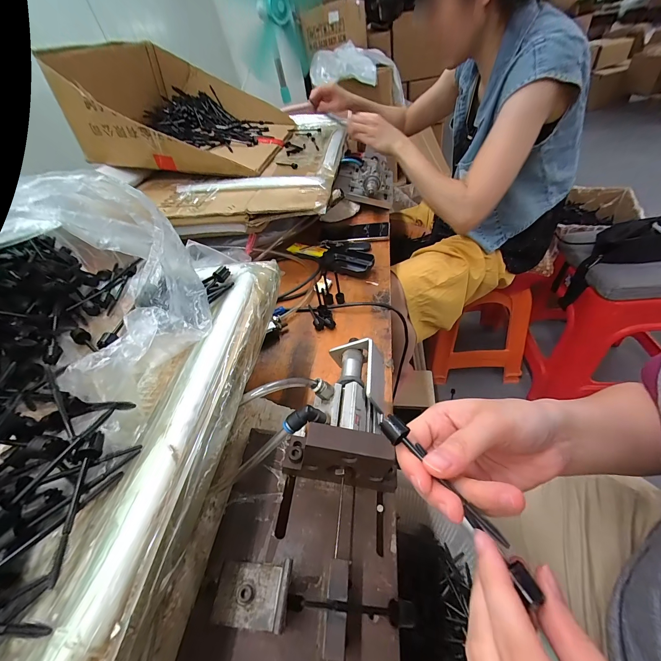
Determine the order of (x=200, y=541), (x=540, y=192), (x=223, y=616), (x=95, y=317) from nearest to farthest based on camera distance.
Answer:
(x=223, y=616) → (x=200, y=541) → (x=95, y=317) → (x=540, y=192)

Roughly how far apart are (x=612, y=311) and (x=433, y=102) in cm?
74.4

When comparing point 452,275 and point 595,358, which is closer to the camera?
point 452,275

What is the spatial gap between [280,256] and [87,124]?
49.7 centimetres

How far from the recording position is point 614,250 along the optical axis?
0.770 meters

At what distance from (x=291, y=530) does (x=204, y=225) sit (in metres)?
0.590

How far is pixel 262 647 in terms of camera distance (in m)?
0.201

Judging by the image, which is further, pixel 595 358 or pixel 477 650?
pixel 595 358

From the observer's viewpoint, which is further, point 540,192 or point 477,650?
point 540,192

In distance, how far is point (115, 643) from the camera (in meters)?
0.140

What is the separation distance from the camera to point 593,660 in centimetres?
12.4

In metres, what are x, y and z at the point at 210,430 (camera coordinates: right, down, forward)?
(-0.087, 0.073, 0.219)

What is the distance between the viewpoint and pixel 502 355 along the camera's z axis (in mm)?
1083

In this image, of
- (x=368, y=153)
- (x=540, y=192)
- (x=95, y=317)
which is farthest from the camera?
(x=368, y=153)

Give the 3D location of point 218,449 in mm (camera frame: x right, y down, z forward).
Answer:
(-81, 86, 218)

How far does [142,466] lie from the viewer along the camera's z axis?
19.0cm

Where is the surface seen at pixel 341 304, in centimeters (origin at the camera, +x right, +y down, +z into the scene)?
(1.9, -4.4, 51.5)

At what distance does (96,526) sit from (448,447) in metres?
0.218

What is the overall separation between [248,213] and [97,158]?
1.495 ft

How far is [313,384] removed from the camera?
274 millimetres

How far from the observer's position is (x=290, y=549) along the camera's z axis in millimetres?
240

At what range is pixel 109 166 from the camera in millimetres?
721

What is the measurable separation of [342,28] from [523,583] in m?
2.849
